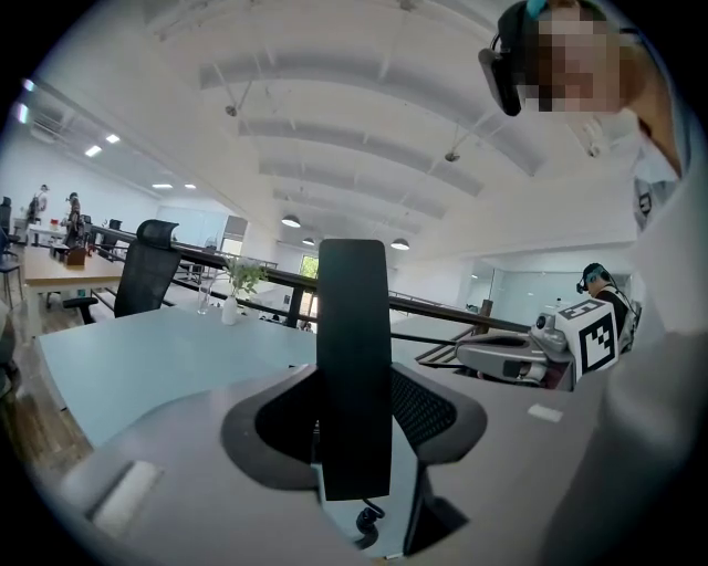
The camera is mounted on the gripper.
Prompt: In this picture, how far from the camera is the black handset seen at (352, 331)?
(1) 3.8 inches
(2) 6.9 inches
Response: (1)

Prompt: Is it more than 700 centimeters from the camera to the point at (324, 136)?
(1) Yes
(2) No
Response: (2)

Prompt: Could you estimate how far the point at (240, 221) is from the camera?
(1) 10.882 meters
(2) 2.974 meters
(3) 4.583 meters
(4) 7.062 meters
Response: (3)

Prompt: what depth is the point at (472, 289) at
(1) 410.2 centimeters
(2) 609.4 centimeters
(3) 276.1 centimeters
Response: (1)

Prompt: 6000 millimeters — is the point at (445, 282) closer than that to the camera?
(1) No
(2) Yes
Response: (2)

